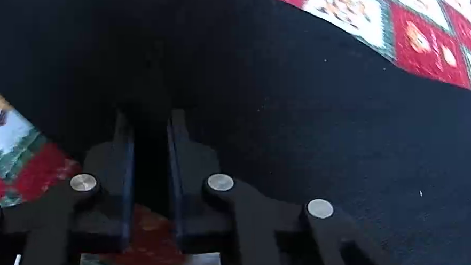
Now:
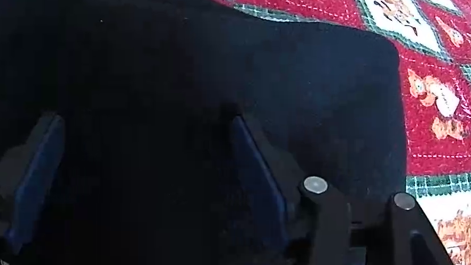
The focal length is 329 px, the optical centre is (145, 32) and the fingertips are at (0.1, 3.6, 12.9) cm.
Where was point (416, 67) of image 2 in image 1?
out of view
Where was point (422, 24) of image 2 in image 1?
out of view
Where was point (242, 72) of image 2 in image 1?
[409, 120]
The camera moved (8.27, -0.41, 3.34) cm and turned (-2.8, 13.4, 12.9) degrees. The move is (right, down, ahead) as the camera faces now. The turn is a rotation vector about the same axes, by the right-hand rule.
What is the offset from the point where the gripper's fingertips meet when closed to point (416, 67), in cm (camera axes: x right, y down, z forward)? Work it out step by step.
Match in image 1: out of view, so can't triangulate
Depth by eye ≈ 16.4 cm
Right of the camera ≈ 18.2 cm
Down from the camera ≈ 2.3 cm
From the fingertips = (right, down, depth) - fingertips = (18.2, 2.3, 16.4) - (0.1, 3.6, 12.9) = (18.1, -1.3, 3.5) cm
If I closed now, would that point be between the fingertips? no
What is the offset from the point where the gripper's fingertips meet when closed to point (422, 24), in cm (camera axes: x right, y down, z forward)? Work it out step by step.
Match in image 1: out of view, so can't triangulate
Depth by eye ≈ 20.3 cm
Right of the camera ≈ 23.2 cm
Down from the camera ≈ -0.7 cm
From the fingertips = (right, down, depth) - fingertips = (23.2, -0.7, 20.3) - (0.1, 3.6, 12.9) = (23.1, -4.3, 7.4) cm
If I closed now, would that point be between the fingertips? no
